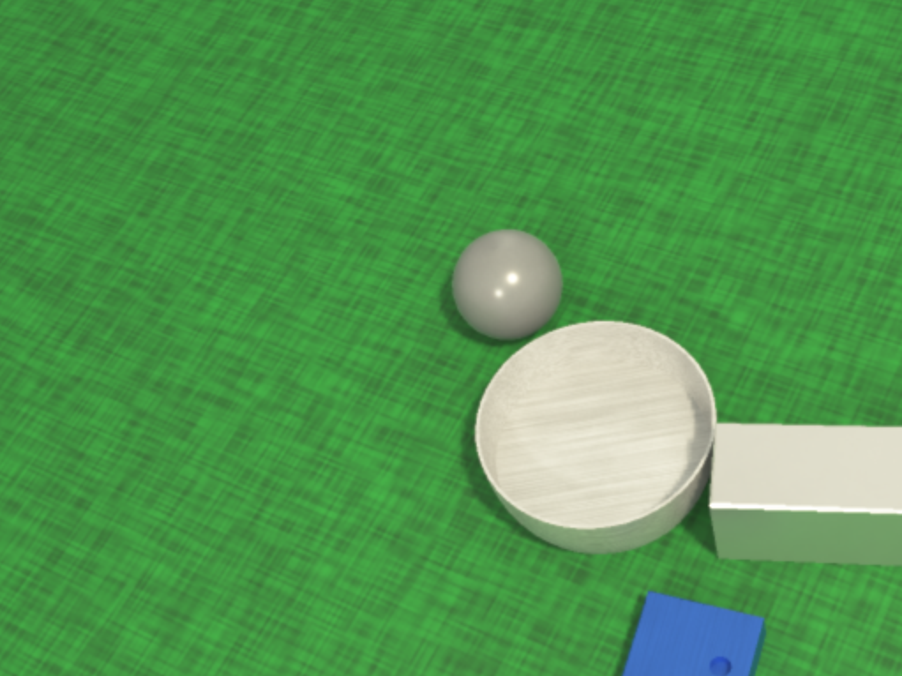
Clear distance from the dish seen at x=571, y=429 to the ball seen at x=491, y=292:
1.3 cm
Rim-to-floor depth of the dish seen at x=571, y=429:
2.1 cm
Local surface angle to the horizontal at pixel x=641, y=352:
81 degrees
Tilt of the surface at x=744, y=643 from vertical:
89 degrees
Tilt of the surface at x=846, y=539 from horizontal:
90 degrees
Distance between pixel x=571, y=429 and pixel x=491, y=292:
5.9 cm
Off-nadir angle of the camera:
37 degrees
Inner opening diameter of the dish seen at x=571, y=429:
8.4 cm
